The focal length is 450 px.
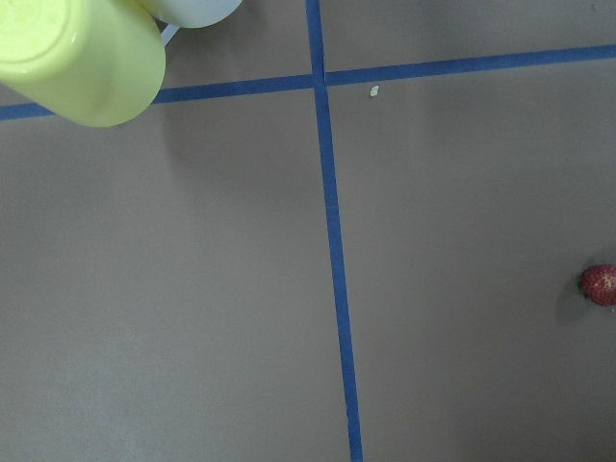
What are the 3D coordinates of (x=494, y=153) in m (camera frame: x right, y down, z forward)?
(0.139, -0.060, 0.334)

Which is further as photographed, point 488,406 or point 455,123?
point 488,406

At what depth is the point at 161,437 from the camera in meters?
0.354

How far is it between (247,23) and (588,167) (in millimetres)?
274

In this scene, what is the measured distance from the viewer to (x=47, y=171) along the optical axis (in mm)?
327

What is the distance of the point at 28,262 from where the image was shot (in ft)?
1.097

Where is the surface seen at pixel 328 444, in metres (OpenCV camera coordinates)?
(0.016, 0.169, 0.359)

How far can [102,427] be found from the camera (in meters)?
0.352

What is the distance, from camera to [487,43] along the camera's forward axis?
1.065 ft

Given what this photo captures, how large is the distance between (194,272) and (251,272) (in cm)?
4.3

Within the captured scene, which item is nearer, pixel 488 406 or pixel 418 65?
pixel 418 65

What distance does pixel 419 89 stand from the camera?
12.88 inches

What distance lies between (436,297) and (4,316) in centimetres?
33.1

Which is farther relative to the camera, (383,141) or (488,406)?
(488,406)

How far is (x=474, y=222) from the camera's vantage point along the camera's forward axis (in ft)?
1.117

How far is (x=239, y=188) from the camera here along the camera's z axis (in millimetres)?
332

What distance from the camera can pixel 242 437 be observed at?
356 mm

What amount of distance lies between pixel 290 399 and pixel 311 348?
4.5 cm

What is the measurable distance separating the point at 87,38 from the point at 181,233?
17.7cm

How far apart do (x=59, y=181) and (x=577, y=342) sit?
0.416 m

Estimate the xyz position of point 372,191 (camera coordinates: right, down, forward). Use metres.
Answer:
(0.048, -0.032, 0.335)
